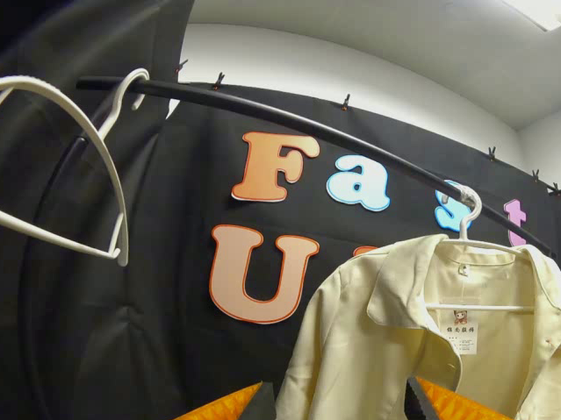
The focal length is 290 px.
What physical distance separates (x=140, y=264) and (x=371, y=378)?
76.8cm

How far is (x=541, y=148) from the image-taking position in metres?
1.623

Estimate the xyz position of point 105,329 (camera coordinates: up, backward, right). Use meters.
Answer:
(-0.353, -0.645, -0.545)

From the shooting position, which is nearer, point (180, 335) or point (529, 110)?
point (180, 335)

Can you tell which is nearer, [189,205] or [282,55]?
[189,205]

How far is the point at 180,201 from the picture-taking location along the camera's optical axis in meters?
0.922

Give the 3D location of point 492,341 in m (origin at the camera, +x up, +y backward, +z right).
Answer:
(-0.193, -0.254, 0.279)

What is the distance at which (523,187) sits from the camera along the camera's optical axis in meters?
0.937

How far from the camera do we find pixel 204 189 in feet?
3.075

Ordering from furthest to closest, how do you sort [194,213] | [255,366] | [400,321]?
[194,213] > [255,366] > [400,321]

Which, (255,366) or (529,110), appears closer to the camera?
(255,366)

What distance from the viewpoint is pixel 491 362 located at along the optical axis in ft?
0.783

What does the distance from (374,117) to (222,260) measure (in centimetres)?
87.3

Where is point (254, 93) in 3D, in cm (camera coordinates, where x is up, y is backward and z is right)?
(57.5, -112.5, -13.7)

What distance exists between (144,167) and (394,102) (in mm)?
1590

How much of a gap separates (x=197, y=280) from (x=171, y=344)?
25.6 centimetres

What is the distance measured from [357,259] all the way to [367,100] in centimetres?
163.6

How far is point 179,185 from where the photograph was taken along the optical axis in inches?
36.91

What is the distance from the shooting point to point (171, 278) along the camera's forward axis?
832 millimetres

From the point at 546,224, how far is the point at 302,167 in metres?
1.121

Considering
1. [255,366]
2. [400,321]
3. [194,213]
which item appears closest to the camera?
[400,321]

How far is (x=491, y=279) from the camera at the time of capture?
0.984ft

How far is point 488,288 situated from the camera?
295 millimetres
